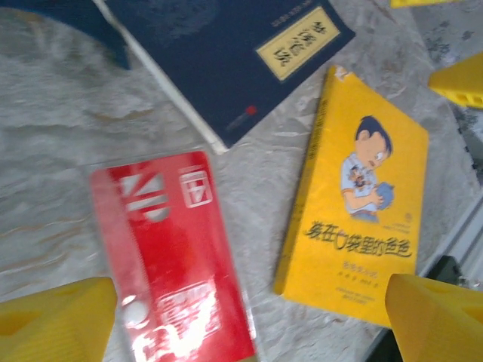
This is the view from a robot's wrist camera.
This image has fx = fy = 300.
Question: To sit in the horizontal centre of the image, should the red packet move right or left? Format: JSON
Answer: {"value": "right"}

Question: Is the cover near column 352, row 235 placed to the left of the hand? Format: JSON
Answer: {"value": false}

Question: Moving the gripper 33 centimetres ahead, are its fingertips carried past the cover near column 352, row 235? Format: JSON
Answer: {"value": true}

